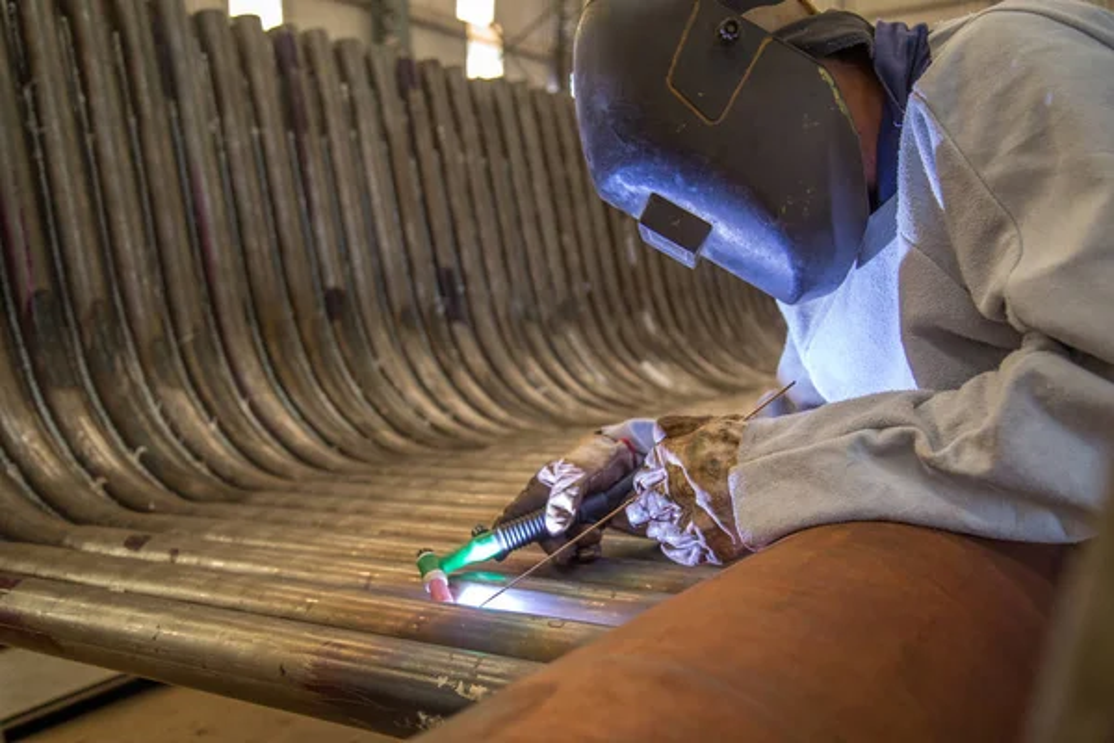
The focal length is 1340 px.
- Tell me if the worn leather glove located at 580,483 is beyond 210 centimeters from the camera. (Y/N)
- N.
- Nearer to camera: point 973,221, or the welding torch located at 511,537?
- Point 973,221.
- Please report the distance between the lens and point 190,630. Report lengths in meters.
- Roughly 0.96 meters.
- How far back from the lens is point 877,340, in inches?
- Roughly 39 inches.
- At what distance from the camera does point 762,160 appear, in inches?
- Roughly 34 inches.
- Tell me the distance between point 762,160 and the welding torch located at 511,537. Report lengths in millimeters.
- Roughly 328 millimeters.
